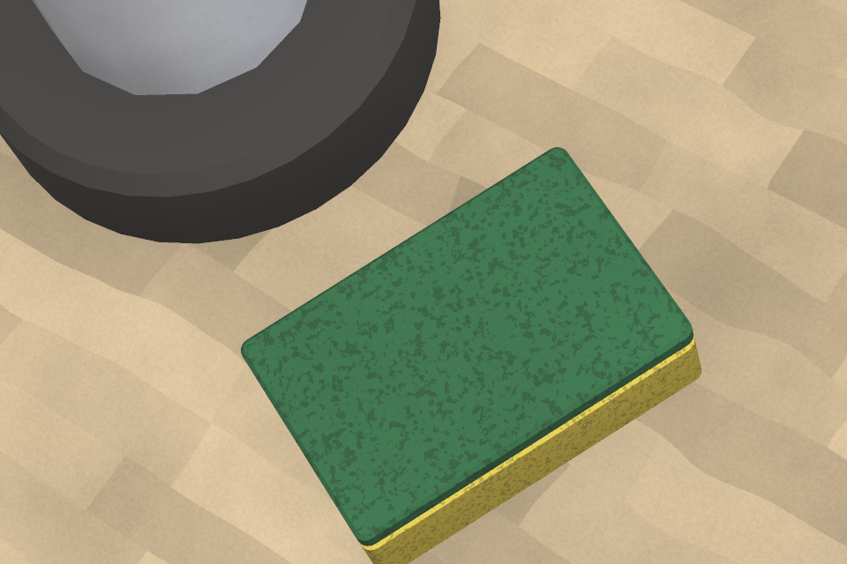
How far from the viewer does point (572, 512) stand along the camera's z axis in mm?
599

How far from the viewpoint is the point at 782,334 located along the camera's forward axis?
0.61m

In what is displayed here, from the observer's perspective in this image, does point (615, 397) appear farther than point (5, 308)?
No

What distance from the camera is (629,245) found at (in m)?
0.59

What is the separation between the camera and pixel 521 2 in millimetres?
652

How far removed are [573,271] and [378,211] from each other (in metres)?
0.07

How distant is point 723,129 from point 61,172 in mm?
155

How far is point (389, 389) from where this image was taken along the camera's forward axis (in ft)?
1.93

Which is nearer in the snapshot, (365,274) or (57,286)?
(365,274)

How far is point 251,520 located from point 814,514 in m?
0.13

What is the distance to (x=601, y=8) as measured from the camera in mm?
648

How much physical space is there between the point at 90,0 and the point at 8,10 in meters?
0.06

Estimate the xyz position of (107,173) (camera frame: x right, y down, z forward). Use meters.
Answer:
(-0.073, -0.025, 0.615)

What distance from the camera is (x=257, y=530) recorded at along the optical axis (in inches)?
24.05

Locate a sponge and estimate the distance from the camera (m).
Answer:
(474,359), 0.587 m

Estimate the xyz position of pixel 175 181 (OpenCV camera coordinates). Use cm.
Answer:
(-5.7, -2.3, 61.1)

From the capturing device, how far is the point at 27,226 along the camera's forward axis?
2.140 ft

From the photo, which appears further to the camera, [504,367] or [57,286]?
[57,286]
